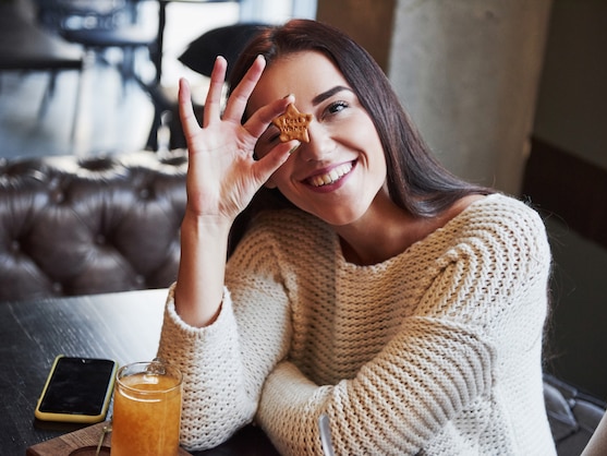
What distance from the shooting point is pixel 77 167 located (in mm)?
2599

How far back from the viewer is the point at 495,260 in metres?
1.37

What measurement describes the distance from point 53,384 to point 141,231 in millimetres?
1147

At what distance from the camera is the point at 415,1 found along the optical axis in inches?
99.7

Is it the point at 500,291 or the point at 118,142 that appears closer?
the point at 500,291

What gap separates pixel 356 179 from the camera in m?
1.45

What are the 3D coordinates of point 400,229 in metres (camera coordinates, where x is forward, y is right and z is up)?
(1.57, 0.16, 0.00)

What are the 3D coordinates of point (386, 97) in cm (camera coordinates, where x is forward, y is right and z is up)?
(151, 13, 20)

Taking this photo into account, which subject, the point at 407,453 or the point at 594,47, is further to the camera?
the point at 594,47

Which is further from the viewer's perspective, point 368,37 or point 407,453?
point 368,37

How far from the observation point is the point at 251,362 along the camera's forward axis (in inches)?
60.0

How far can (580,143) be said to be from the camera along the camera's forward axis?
270 centimetres

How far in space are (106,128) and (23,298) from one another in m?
3.10

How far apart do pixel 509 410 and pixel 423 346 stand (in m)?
0.20

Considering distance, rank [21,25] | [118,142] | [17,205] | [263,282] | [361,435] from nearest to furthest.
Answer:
[361,435], [263,282], [17,205], [21,25], [118,142]

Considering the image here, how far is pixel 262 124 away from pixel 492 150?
1485 millimetres

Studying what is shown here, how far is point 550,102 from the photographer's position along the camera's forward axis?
2.77 meters

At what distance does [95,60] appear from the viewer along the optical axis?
6.85 metres

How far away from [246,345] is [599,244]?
143 centimetres

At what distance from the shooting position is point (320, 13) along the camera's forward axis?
2.78 meters

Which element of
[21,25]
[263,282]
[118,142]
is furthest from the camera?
[118,142]

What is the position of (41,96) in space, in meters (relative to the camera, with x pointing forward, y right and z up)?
(6.14, -1.65, 0.83)

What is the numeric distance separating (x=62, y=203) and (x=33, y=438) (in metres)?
1.22
